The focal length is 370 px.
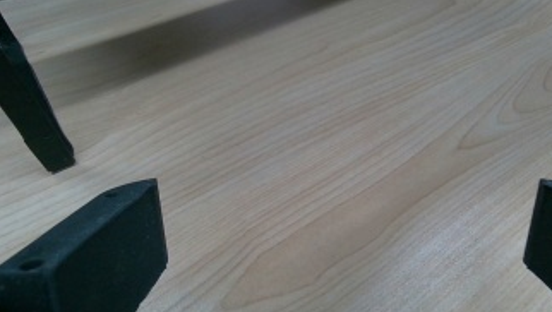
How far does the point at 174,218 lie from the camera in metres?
0.136

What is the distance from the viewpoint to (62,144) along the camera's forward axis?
0.153 metres

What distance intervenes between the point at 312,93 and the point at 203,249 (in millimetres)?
105

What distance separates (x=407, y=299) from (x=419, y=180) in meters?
0.053

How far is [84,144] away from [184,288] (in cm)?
9.1

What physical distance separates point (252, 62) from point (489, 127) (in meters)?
0.134

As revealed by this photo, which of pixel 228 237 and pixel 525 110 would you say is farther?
pixel 525 110

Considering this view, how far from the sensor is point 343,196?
141 mm

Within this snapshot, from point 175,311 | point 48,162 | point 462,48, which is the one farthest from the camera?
point 462,48

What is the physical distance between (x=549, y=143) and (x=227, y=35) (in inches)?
7.78

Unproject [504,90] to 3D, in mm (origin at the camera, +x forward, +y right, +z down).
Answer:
(189, 122, -35)

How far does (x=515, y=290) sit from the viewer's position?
0.107 metres

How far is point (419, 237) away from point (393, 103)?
0.274 ft

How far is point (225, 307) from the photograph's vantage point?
0.356 feet

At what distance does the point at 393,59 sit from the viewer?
22.0 cm

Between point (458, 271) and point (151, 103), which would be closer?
point (458, 271)

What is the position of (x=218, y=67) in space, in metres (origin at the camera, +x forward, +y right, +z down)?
(0.221, -0.033, -0.051)

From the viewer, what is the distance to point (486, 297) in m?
0.106

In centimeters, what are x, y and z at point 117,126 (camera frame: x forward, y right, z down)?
(18.1, -7.4, -1.4)

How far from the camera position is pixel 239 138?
0.171 metres

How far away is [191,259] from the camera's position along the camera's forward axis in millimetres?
122

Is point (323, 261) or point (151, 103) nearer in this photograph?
point (323, 261)

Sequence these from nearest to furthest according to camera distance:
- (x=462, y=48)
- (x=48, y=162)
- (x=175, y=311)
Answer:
(x=175, y=311), (x=48, y=162), (x=462, y=48)
